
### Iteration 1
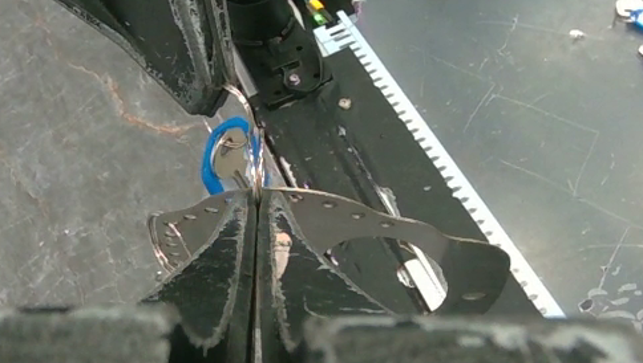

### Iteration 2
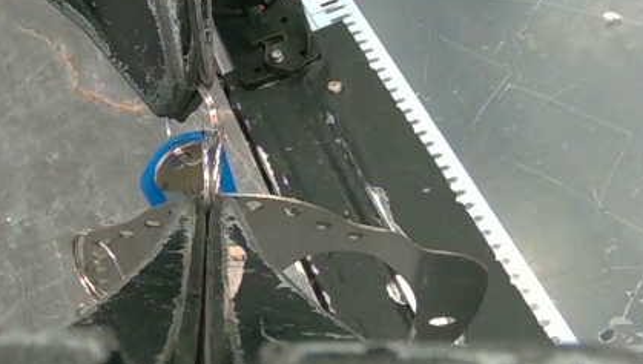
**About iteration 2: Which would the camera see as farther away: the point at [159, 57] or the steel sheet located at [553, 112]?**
The steel sheet located at [553, 112] lies farther out.

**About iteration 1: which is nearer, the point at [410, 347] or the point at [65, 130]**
Going with the point at [410, 347].

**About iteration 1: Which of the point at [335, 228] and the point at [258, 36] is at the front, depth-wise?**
Pretty sure it's the point at [335, 228].

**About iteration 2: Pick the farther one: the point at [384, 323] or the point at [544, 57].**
That's the point at [544, 57].

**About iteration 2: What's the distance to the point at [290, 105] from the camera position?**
52.1 cm, roughly.

